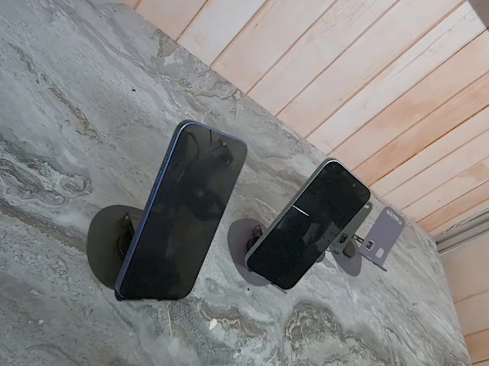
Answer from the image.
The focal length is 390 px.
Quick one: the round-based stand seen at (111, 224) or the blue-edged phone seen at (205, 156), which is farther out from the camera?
The round-based stand
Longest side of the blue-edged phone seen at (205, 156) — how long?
0.140 m
